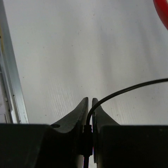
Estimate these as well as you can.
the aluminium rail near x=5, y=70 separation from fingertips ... 0.27 metres
